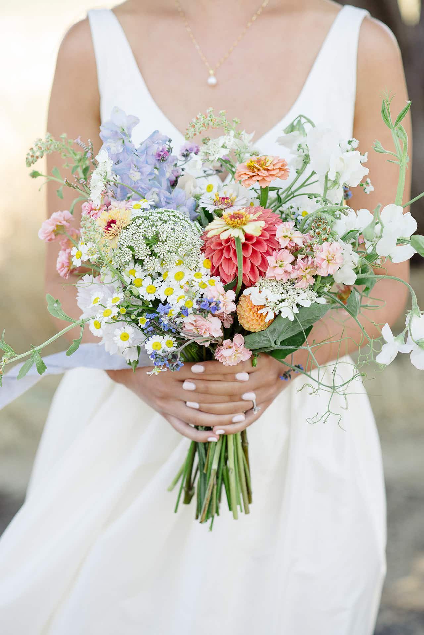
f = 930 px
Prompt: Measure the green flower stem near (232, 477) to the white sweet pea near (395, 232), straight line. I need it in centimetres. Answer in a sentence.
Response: In the real scene, the green flower stem near (232, 477) and the white sweet pea near (395, 232) are separated by 32.6 centimetres, point to point.

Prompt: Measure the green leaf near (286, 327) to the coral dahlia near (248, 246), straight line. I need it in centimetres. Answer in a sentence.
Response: In the real scene, the green leaf near (286, 327) and the coral dahlia near (248, 246) are separated by 8.8 centimetres, point to point.

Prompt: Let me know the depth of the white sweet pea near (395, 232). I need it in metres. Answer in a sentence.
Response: In this image, the depth of the white sweet pea near (395, 232) is roughly 0.711 metres.

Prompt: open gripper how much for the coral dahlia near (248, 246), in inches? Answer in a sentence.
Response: The real width of the coral dahlia near (248, 246) is roughly 2.7 inches.

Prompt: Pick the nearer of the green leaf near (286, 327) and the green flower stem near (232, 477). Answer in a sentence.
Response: Between the green flower stem near (232, 477) and the green leaf near (286, 327), the nearer to the camera turns out to be the green leaf.

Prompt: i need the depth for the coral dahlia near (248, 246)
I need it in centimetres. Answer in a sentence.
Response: The camera sees the coral dahlia near (248, 246) at a depth of 73.5 centimetres.

